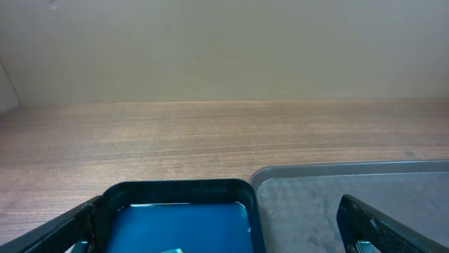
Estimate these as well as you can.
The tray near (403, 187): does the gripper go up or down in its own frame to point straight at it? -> down
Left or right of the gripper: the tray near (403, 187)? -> right
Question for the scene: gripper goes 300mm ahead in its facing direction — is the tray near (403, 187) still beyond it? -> no
